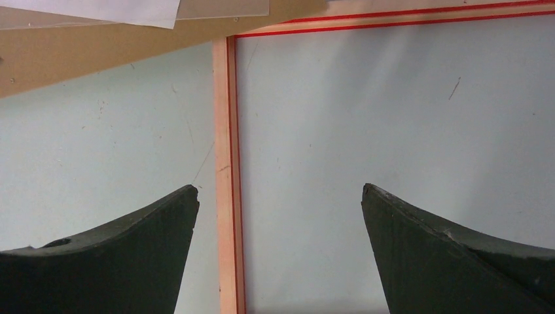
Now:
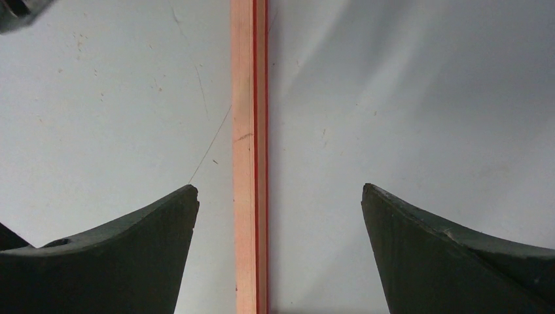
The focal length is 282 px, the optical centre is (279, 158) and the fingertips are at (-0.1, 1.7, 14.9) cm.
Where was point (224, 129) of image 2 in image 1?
[208, 163]
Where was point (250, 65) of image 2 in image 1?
[227, 120]
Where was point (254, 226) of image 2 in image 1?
[233, 235]
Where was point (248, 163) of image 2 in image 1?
[227, 187]
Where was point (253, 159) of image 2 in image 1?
[230, 183]
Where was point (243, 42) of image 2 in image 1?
[222, 107]
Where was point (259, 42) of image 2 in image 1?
[232, 105]
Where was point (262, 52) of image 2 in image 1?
[234, 110]
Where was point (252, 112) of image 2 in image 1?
[229, 150]
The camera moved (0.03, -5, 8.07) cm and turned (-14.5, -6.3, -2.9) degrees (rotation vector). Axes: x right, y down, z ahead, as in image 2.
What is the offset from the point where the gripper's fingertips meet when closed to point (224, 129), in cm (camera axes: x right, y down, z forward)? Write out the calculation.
Match in image 1: (208, 163)
Lens distortion: small
Without the rotation = (208, 163) rotated by (14.5, 6.3, 2.9) degrees = (240, 88)
Shift in y = 88 - 129 = -41 px
Pixels from centre = 88 - 158 = -70 px
Depth = (focal length * move down - pixels from centre * move ahead) / shift = (282 * (-5) - (-70) * 8.07) / (-41) = (-1410 - (-564.9)) / (-41) = -845.1 / (-41) = 20.6 cm
Right of the camera = (x - centre x) * depth / focal length = (224 - 279) * 20.6 / 282 = -4.0 cm
Down from the camera = (y - centre y) * depth / focal length = (129 - 158) * 20.6 / 282 = -2.1 cm
Offset = (right, down, depth) - fingertips = (-4.0, -2.1, 20.6) - (-0.1, 1.7, 14.9) = (-3.9, -3.8, 5.7) cm
Between the fingers? no
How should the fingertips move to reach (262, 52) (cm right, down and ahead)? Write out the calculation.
Match in image 1: (234, 110)
Lens distortion: small
Without the rotation = (234, 110) rotated by (14.5, 6.3, 2.9) degrees = (268, 31)
Shift in y = 31 - 52 = -21 px
Pixels from centre = 31 - 158 = -127 px
Depth = (focal length * move down - pixels from centre * move ahead) / shift = (282 * (-5) - (-127) * 8.07) / (-21) = (-1410 - (-1024.89)) / (-21) = -385.11 / (-21) = 18.3 cm
Right of the camera = (x - centre x) * depth / focal length = (262 - 279) * 18.3 / 282 = -1.1 cm
Down from the camera = (y - centre y) * depth / focal length = (52 - 158) * 18.3 / 282 = -6.9 cm
Offset = (right, down, depth) - fingertips = (-1.1, -6.9, 18.3) - (-0.1, 1.7, 14.9) = (-1.0, -8.6, 3.4) cm
Between the fingers? no
